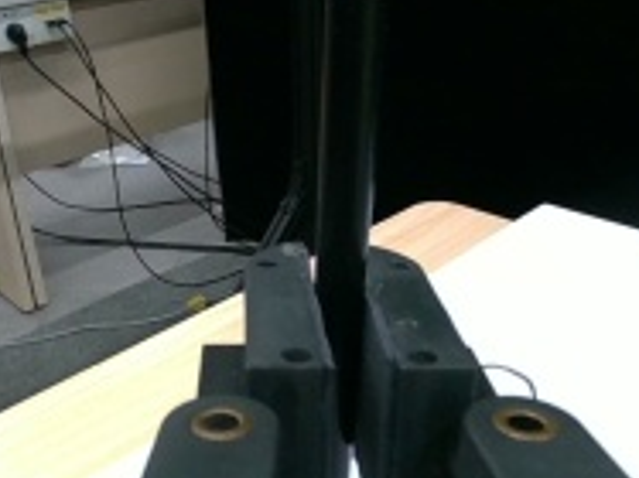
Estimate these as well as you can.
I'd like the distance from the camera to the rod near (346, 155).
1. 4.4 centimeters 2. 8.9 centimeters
2.
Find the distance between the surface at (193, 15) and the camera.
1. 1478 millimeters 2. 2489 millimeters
1.
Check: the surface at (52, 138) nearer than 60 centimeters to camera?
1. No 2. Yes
1.
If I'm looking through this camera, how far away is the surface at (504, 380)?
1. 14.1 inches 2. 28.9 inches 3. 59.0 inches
1.
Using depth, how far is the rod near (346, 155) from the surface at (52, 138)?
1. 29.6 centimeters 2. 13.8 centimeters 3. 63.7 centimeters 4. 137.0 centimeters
4.
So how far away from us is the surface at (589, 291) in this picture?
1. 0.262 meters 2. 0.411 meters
2.
